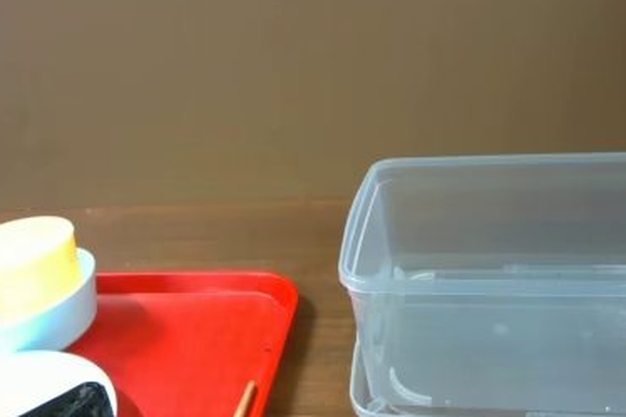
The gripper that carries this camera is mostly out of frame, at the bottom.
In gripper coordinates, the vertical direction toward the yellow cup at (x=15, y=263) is down.
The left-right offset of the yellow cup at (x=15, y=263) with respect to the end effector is 24.1 cm left.
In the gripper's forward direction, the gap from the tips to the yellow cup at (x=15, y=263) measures 23.9 cm.
